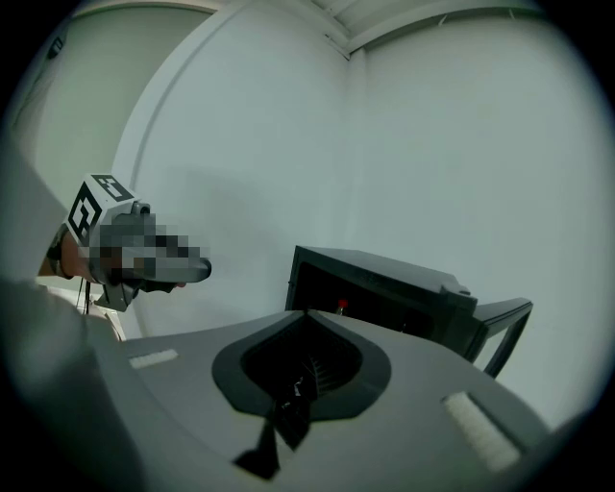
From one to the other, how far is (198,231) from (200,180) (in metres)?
0.143

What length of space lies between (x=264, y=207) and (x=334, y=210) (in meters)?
0.288

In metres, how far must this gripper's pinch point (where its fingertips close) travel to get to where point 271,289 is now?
0.469

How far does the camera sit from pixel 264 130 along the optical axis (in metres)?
0.378

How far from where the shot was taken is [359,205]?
49.5 centimetres

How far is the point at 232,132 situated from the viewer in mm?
332

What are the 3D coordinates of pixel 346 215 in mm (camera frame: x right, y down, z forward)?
(144, -106, 544)

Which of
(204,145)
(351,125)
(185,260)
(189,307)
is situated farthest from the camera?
(351,125)

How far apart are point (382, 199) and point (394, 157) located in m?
0.143

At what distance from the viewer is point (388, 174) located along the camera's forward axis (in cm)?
40.0

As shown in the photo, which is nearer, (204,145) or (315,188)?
(204,145)

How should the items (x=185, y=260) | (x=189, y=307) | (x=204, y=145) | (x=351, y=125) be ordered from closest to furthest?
(x=185, y=260) < (x=204, y=145) < (x=189, y=307) < (x=351, y=125)

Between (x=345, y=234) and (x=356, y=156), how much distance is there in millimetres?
318

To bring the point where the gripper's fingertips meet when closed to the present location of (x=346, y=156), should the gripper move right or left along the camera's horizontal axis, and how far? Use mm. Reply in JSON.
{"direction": "right", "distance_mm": 166}

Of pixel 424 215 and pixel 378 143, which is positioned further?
pixel 378 143

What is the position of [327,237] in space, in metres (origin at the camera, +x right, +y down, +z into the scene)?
(0.077, -0.023, 0.611)

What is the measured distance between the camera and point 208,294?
41.3 centimetres

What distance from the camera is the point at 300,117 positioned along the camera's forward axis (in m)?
0.420

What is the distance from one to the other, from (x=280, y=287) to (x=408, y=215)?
0.504 m

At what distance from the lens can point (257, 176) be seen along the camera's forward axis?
409mm

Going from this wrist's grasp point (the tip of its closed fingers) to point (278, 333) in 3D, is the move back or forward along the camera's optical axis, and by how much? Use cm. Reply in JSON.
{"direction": "back", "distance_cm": 3.1}

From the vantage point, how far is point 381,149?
1.360 ft

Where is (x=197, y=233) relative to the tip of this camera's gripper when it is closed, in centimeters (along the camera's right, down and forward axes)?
(-31.2, -8.0, 25.0)

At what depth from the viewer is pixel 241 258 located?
0.449m

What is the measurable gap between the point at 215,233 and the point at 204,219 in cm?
5.1

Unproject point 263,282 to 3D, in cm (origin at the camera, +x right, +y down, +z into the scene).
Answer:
(-16.7, 14.3, 51.4)

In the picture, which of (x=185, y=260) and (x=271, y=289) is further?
(x=271, y=289)
